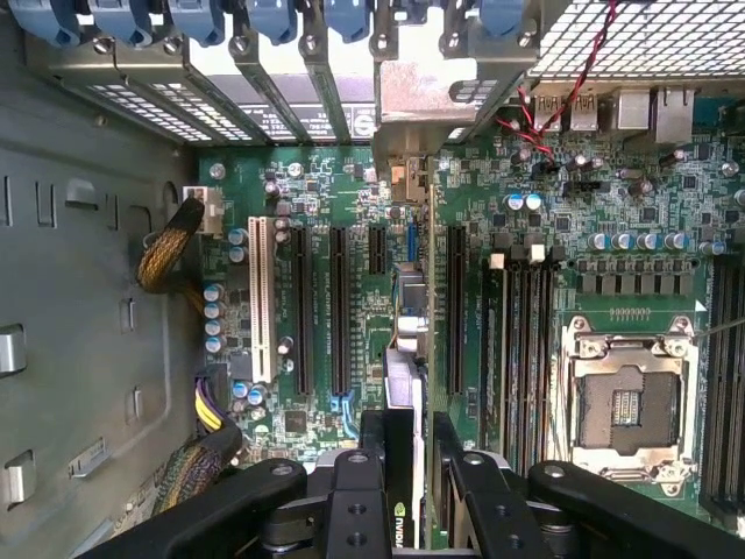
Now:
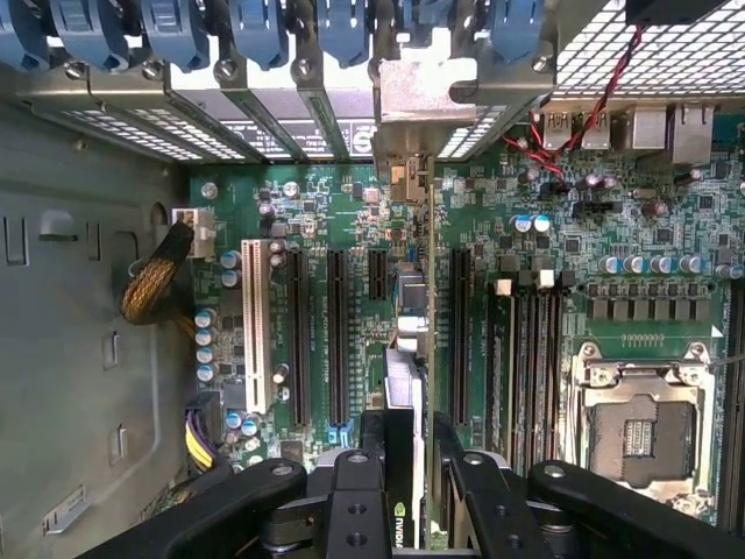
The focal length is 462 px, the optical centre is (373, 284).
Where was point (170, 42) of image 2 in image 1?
[191, 18]
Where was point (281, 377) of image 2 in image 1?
[285, 349]
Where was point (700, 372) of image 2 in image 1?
[684, 344]
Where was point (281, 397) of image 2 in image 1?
[285, 369]
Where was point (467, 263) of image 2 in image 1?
[462, 240]
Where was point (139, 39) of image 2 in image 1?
[160, 17]
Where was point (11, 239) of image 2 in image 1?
[41, 202]
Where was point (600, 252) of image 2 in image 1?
[589, 229]
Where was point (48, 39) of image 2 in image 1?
[78, 17]
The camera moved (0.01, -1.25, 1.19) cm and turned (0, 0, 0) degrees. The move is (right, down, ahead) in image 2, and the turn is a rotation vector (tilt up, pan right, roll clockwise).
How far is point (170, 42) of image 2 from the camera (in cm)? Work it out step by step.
Match in image 1: (191, 18)
Lens distortion: small
With the camera's turn undone = (191, 18) rotated by (0, 0, 0) degrees = (191, 18)
Parallax in y = 18 − 42 = -24 px
Pixels from centre = 18 − 284 = -266 px
Depth = (focal length × move down − pixels from centre × move ahead) / parallax = (462 × (-1.25) − (-266) × 1.19) / (-24) = (-577.5 − (-316.54)) / (-24) = -260.96 / (-24) = 10.9 cm
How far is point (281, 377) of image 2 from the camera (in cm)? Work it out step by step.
Match in image 1: (285, 349)
Lens distortion: small
With the camera's turn undone = (285, 349) rotated by (0, 0, 0) degrees = (285, 349)
Parallax in y = 349 − 377 = -28 px
Pixels from centre = 349 − 284 = 65 px
Depth = (focal length × move down − pixels from centre × move ahead) / parallax = (462 × (-1.25) − 65 × 1.19) / (-28) = (-577.5 − 77.35) / (-28) = -654.85 / (-28) = 23.4 cm
